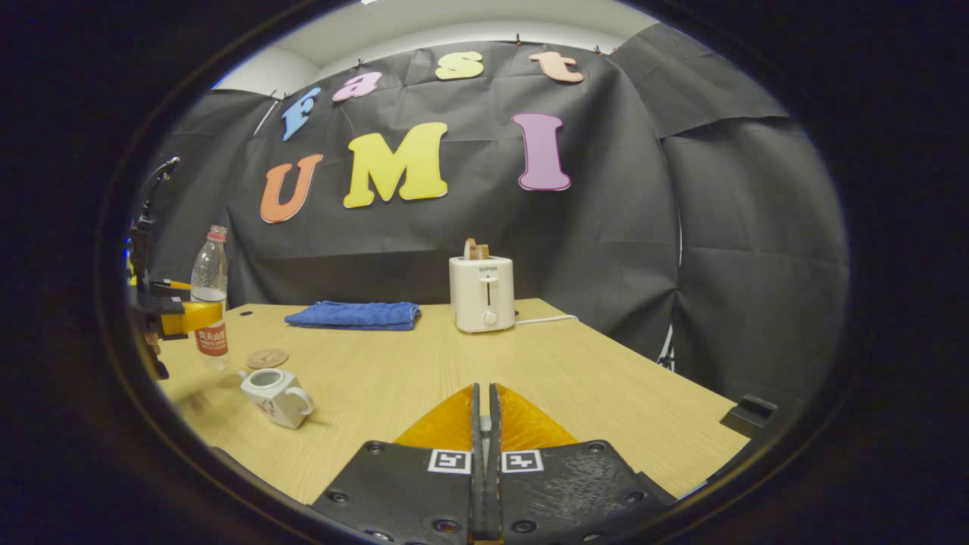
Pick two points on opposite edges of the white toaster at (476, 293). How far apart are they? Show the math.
Real span ≈ 13.1 cm
Edge pixels: (451, 295), (513, 292)
Span in the image = √((513 − 451)² + (295 − 292)²) = 62 px
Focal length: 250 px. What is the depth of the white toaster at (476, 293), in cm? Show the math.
Distance from the camera = focal length × real span ÷ span in the image = 250 × 13.1 ÷ 62 = 52.8 cm
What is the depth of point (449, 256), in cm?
74.7
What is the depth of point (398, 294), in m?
0.782
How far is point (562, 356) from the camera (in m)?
0.383
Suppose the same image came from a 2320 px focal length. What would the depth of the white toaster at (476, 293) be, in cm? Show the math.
Distance from the camera = focal length × real span ÷ span in the image = 2320 × 13.1 ÷ 62 = 490.2 cm
